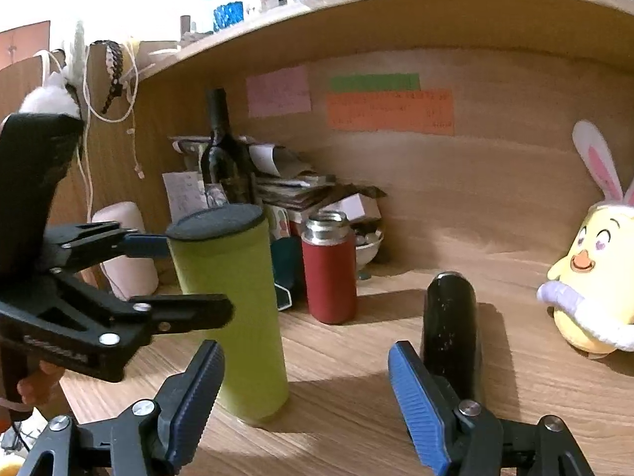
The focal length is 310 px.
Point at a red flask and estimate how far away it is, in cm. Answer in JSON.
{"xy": [328, 237], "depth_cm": 32.6}
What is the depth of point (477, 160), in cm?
36.7
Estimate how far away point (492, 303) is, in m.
0.370
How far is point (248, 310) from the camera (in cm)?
19.2
